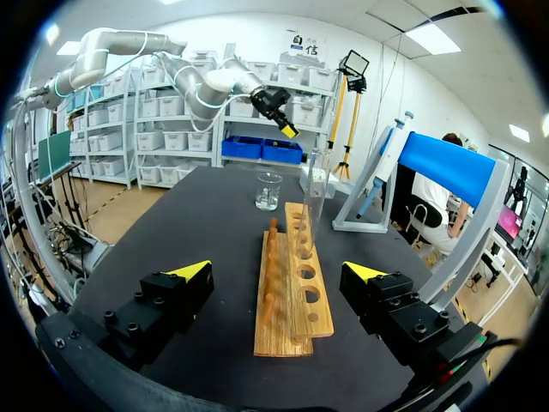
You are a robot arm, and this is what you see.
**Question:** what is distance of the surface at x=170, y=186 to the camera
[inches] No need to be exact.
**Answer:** about 78 inches

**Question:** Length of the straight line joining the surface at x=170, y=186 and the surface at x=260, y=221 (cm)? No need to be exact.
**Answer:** about 204 centimetres

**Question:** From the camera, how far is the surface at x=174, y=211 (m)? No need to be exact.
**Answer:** about 0.40 metres

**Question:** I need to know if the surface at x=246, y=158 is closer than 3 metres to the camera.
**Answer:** yes

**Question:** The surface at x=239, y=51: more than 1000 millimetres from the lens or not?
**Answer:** yes

